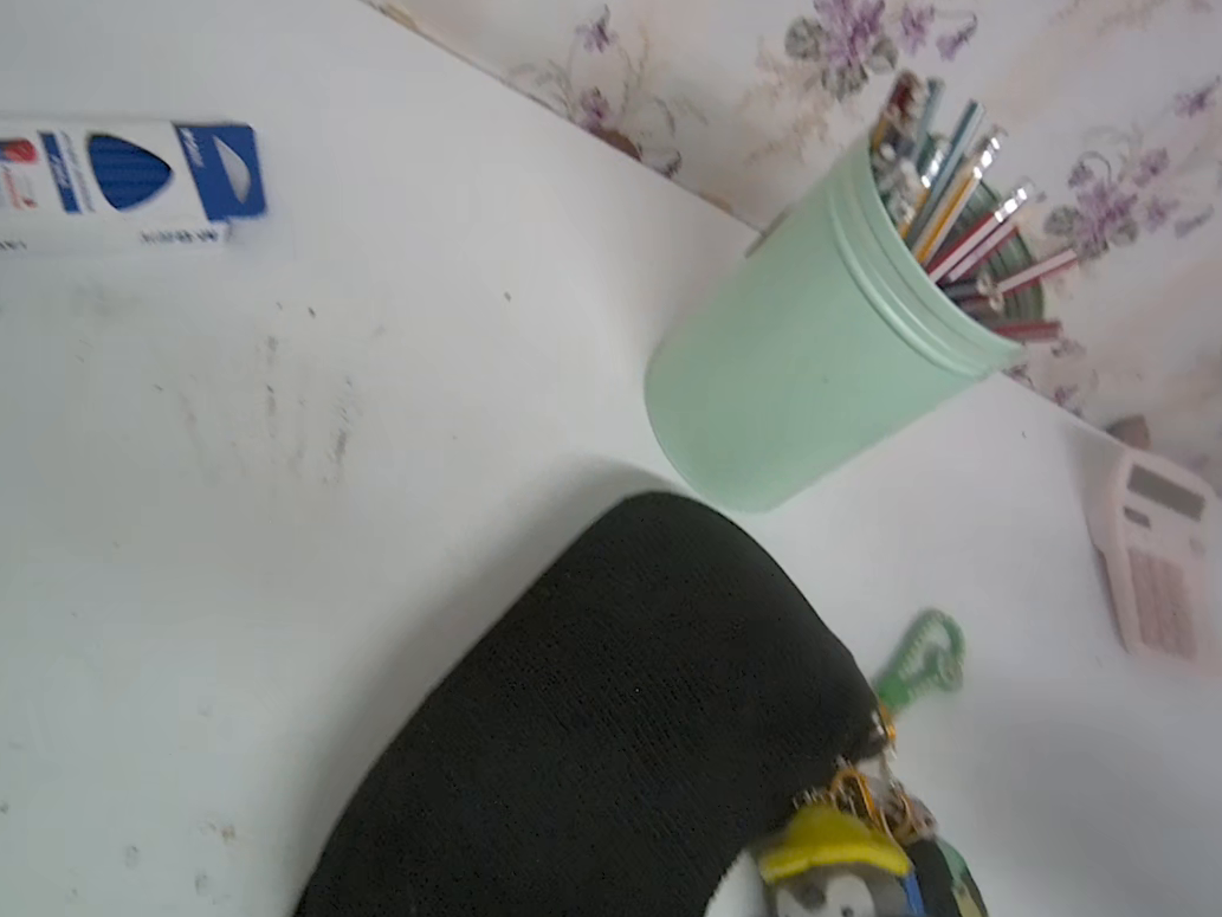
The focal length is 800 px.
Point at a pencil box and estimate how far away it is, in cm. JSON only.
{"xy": [614, 744], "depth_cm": 30.1}
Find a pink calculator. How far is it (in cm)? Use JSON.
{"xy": [1151, 508], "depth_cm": 59.5}
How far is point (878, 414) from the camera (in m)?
0.338
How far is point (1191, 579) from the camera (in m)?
0.597
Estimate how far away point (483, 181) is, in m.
0.422
